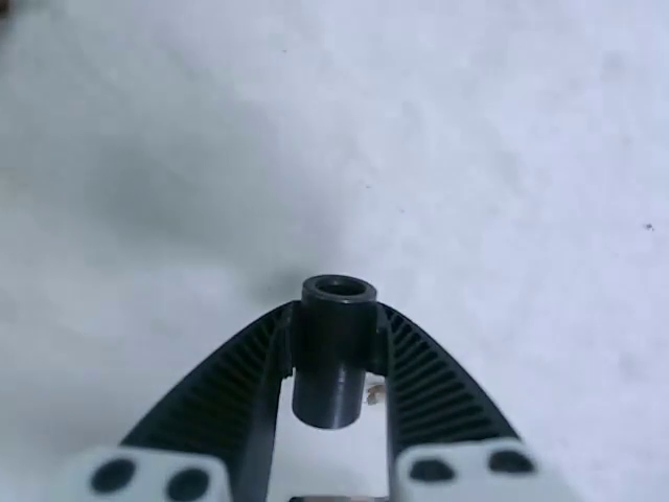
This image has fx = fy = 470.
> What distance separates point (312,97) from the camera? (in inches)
About 4.2 in.
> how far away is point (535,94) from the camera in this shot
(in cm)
It's roughly 10.5 cm from the lens.
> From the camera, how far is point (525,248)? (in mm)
About 126 mm.
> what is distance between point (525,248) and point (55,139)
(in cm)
approx 12.1 cm
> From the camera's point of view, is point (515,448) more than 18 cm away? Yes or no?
No.
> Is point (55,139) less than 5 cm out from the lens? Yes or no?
No.
